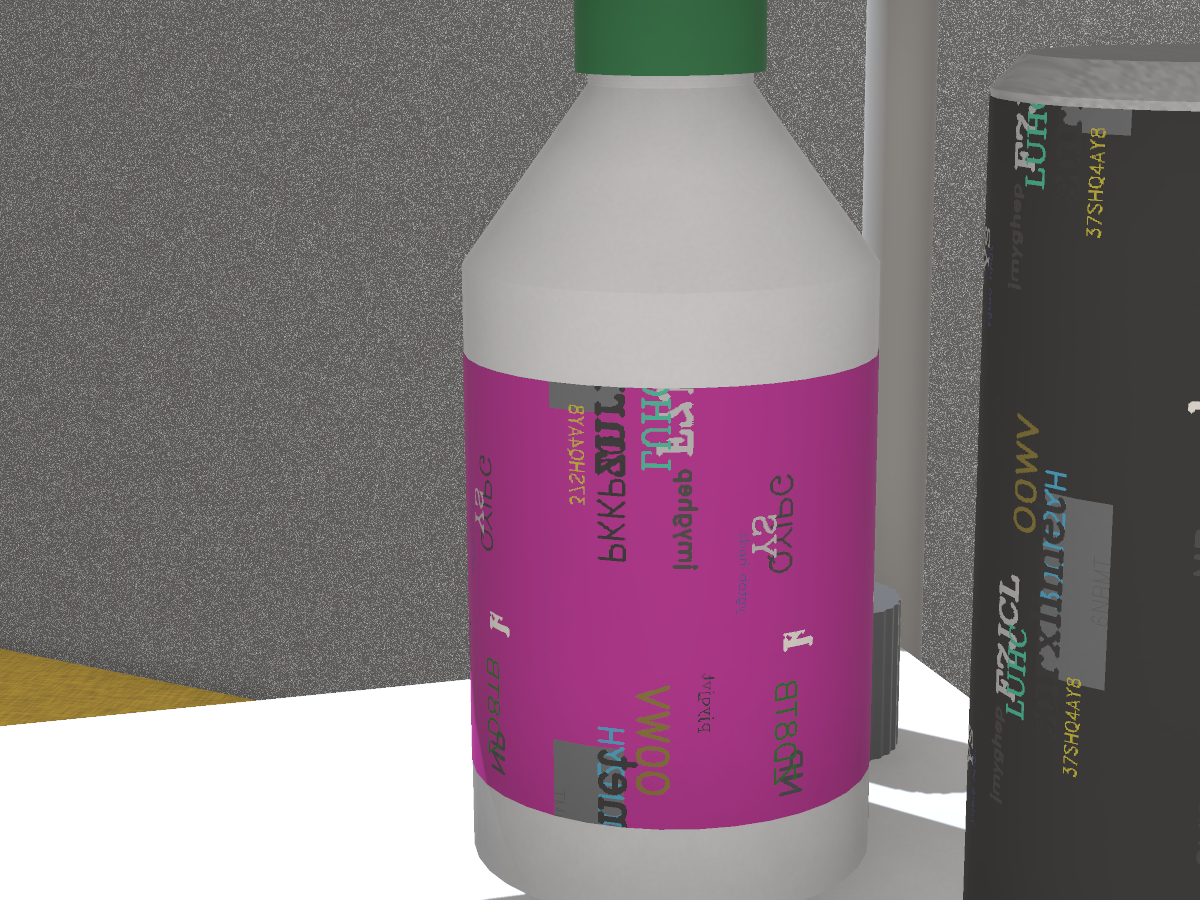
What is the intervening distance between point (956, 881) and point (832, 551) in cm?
6.0

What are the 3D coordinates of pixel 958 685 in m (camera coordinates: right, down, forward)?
(0.474, 0.311, 2.856)

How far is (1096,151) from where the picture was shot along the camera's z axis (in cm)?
23.9

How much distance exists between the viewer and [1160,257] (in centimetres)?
23.7

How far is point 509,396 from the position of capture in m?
0.327

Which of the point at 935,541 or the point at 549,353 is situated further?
the point at 935,541

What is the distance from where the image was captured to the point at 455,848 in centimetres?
36.2

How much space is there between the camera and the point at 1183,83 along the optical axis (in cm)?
23.4

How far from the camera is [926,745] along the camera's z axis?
40.6cm

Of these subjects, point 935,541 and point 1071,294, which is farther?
point 935,541

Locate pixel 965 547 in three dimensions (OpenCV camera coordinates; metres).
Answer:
(0.476, 0.127, 2.812)

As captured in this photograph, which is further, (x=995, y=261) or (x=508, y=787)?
(x=508, y=787)

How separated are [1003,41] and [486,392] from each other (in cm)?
242.5

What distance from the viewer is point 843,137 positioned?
2.780 metres

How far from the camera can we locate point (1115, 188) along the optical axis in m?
0.238

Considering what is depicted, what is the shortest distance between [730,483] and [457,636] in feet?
9.677
